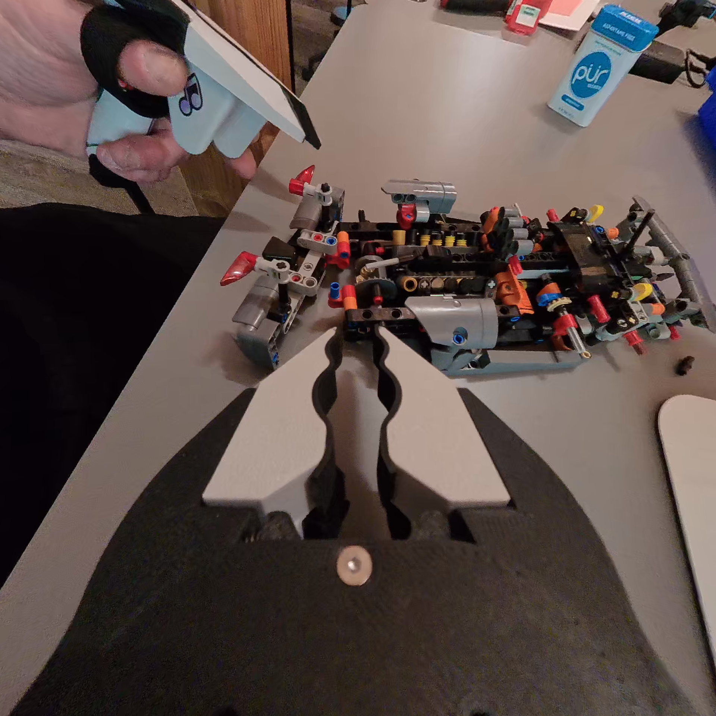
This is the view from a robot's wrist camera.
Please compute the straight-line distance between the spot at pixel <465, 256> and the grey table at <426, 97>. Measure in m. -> Somewhere around 0.249 m.
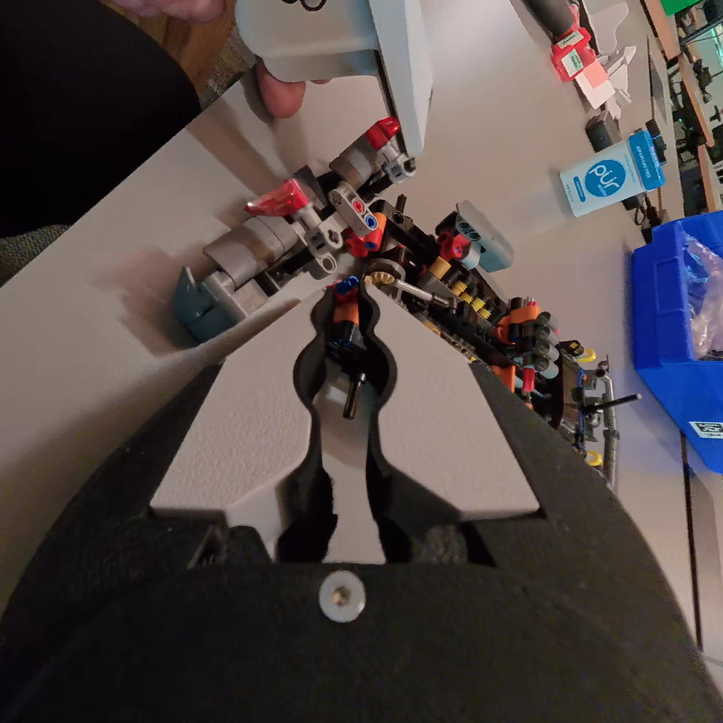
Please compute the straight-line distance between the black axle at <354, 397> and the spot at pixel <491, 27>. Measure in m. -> Somewhere around 0.402 m.
